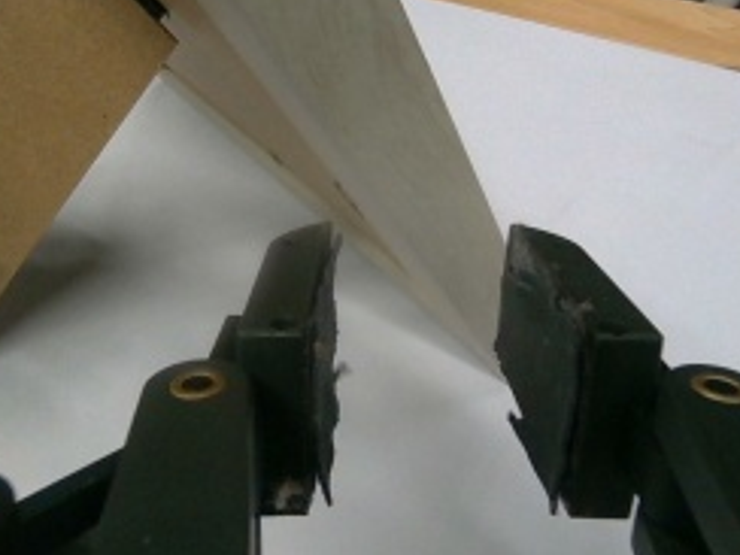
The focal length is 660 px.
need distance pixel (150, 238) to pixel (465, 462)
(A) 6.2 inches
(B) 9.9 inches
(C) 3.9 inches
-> A
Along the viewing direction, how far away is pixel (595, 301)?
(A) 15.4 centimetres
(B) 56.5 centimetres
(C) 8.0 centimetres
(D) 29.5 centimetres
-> C
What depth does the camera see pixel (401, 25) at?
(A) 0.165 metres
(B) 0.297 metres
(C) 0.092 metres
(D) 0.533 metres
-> C
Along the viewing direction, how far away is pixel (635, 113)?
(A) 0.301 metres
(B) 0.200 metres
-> A
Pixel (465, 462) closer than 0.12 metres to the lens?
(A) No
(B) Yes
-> A
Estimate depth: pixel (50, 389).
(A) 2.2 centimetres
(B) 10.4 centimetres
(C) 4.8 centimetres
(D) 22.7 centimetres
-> D
